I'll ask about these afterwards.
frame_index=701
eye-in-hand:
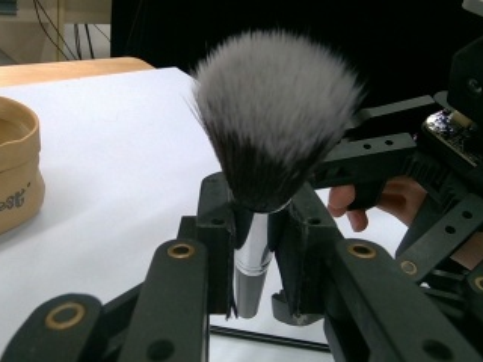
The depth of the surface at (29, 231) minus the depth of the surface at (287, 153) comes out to 0.170 meters.
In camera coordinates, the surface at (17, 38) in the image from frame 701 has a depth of 1.586 meters.
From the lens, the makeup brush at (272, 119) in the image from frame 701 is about 0.064 meters away.
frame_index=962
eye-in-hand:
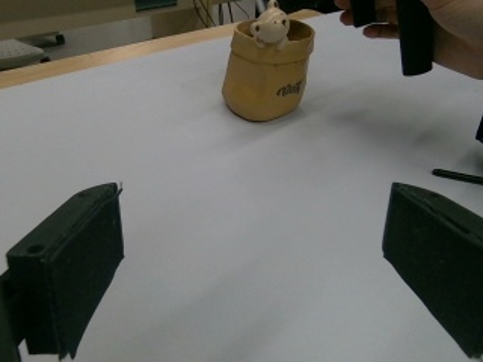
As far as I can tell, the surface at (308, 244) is 0.223 meters from the camera.
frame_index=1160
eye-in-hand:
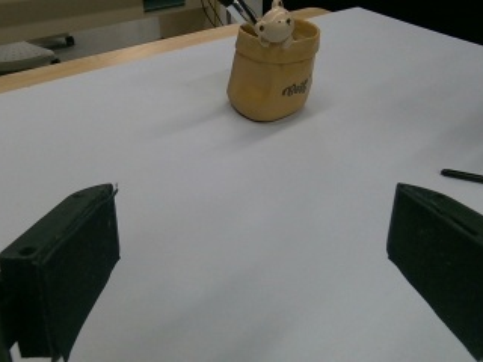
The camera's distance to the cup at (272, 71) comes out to 0.292 meters.
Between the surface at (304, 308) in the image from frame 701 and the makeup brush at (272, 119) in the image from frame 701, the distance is 0.050 meters.
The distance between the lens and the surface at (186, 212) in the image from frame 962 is 0.234 meters.
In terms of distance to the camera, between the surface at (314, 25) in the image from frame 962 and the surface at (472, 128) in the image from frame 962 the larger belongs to the surface at (314, 25) in the image from frame 962.
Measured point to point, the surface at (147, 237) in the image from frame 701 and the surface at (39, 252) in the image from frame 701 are 0.080 meters apart.
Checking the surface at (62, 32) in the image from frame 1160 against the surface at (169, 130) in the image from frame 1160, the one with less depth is the surface at (169, 130) in the image from frame 1160.
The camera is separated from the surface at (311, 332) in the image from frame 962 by 0.179 meters.
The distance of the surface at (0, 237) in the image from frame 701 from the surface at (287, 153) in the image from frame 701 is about 0.245 meters.
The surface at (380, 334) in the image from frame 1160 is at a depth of 0.181 meters.
